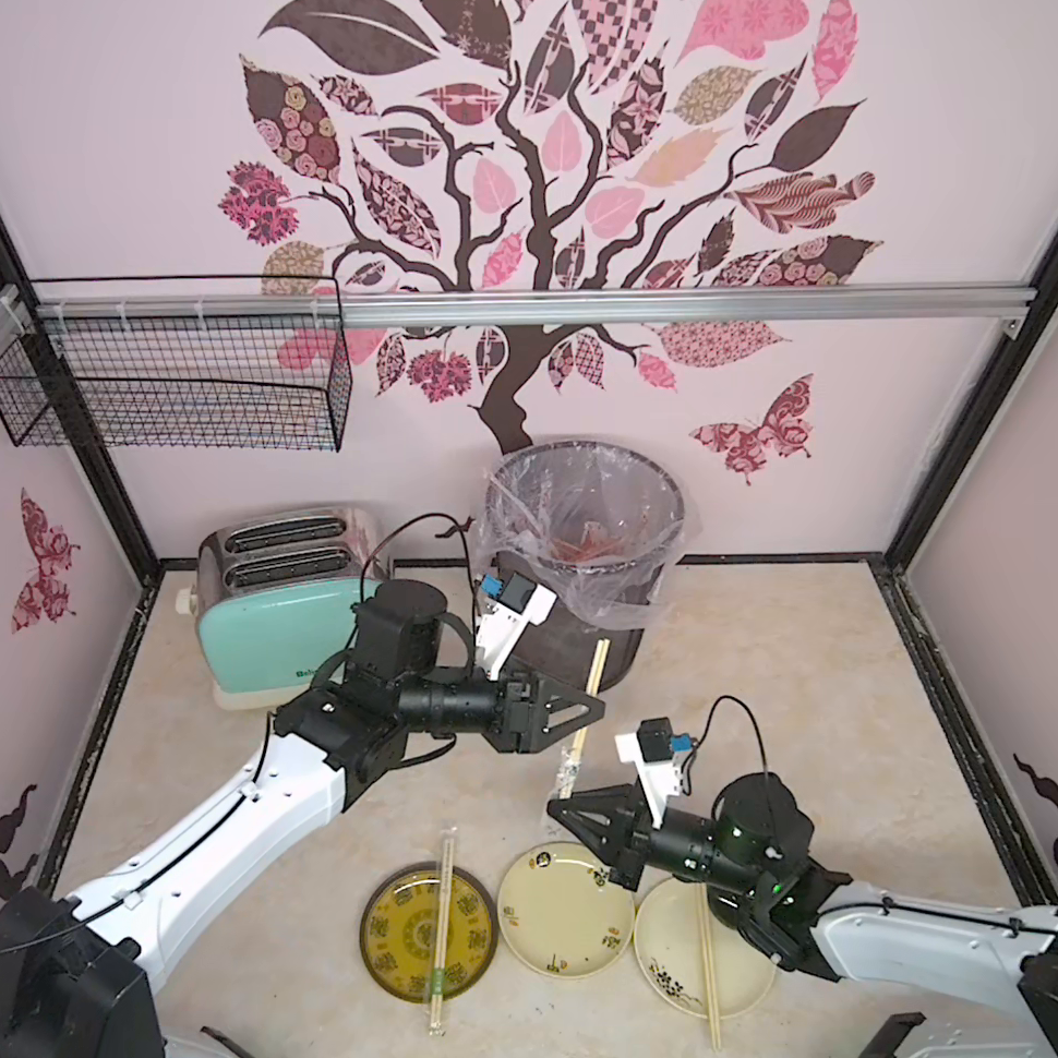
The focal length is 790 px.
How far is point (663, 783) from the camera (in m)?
0.70
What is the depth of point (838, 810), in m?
0.97
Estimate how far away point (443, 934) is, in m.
0.85
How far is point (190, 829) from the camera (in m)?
0.49
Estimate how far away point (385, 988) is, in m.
0.83
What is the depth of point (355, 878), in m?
0.91
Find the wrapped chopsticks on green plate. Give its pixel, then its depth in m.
(446, 884), 0.883 m
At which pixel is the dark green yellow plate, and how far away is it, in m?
(400, 916), 0.883 m
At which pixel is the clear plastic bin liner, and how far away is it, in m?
(601, 523), 1.070 m
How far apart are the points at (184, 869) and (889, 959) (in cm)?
49.3
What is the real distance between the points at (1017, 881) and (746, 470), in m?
0.64
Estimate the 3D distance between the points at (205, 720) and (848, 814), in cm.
82.9
